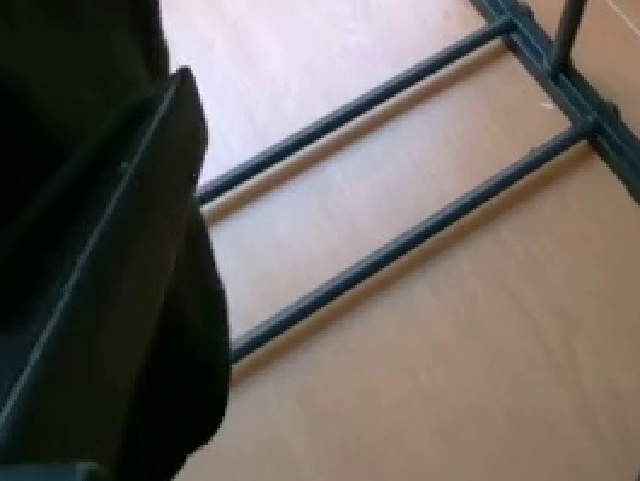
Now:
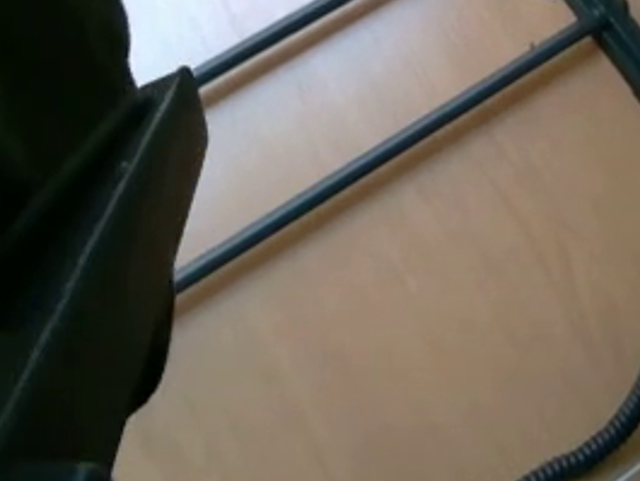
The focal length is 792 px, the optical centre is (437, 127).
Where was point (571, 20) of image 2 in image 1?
[566, 126]
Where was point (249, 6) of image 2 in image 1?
[273, 120]
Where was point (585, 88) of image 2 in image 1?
[583, 188]
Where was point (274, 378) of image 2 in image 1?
[289, 467]
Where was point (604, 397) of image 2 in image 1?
out of view
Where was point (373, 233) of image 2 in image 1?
[385, 325]
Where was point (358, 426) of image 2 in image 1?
out of view
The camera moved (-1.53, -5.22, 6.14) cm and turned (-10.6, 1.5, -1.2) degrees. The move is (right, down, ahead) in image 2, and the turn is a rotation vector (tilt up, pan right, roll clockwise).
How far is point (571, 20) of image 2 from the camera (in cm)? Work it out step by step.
Match in image 1: (566, 126)
Lens distortion: small
Corrected for the turn = (566, 126) rotated by (10.6, -1.5, 1.2) degrees = (548, -19)
Disparity in y = -19 - 20 = -39 px
Pixels from centre = -19 - 127 = -146 px
Depth = (focal length * move down - pixels from centre * move ahead) / disparity = (792 * (-5.22) - (-146) * 6.14) / (-39) = (-4134.24 - (-896.44)) / (-39) = -3237.8 / (-39) = 83.0 cm
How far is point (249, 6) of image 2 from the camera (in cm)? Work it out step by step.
Match in image 1: (273, 120)
Lens distortion: small
Corrected for the turn = (273, 120) rotated by (10.6, -1.5, 1.2) degrees = (250, -33)
Disparity in y = -33 - 6 = -39 px
Pixels from centre = -33 - 127 = -160 px
Depth = (focal length * move down - pixels from centre * move ahead) / disparity = (792 * (-5.22) - (-160) * 6.14) / (-39) = (-4134.24 - (-982.4)) / (-39) = -3151.84 / (-39) = 80.8 cm
